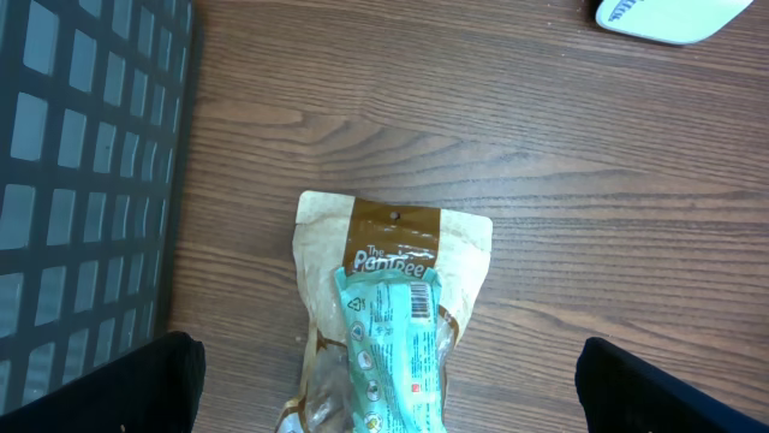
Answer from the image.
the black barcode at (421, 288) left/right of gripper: right
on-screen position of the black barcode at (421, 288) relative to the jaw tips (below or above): above
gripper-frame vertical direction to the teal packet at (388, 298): down
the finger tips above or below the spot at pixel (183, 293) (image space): below
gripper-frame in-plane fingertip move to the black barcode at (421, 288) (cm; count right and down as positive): 3, 9
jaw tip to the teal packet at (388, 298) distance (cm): 17
